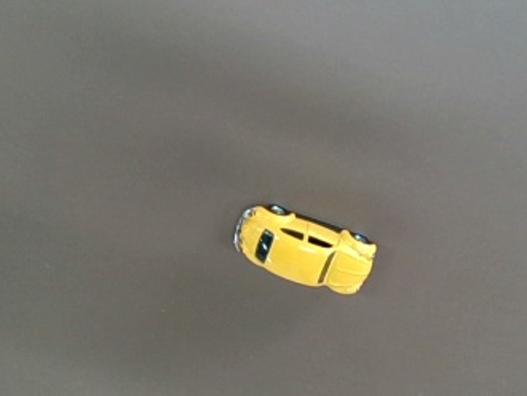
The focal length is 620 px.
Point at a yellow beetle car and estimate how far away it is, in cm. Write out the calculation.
Pixel: (305, 251)
Edge pixels: (236, 226), (369, 272)
Span in the image = sqrt((369 - 236)^2 + (272 - 226)^2) = 141 px
Actual span ≈ 10.9 cm
Depth = focal length * actual span / span in the image = 620 * 10.9 / 141 = 47.9 cm
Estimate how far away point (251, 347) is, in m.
0.535
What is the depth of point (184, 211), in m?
0.493
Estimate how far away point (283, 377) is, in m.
0.544
